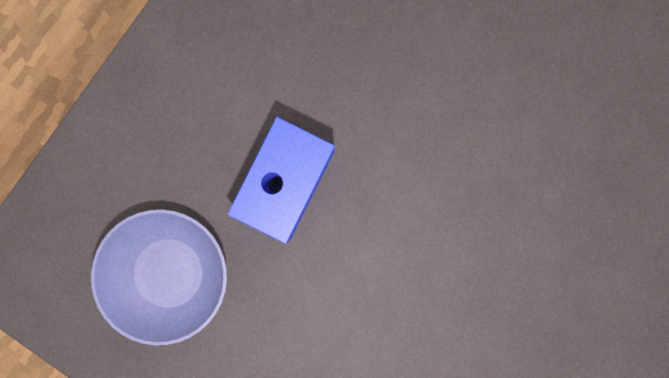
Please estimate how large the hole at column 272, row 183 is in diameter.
around 2 centimeters
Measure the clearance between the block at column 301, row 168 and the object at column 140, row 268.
around 3 centimeters
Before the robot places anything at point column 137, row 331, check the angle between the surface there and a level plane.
around 65°
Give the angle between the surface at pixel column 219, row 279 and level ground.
around 62°
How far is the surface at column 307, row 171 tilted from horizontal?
around 0°
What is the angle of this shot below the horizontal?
around 88°
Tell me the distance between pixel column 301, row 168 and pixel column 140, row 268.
around 20 centimeters
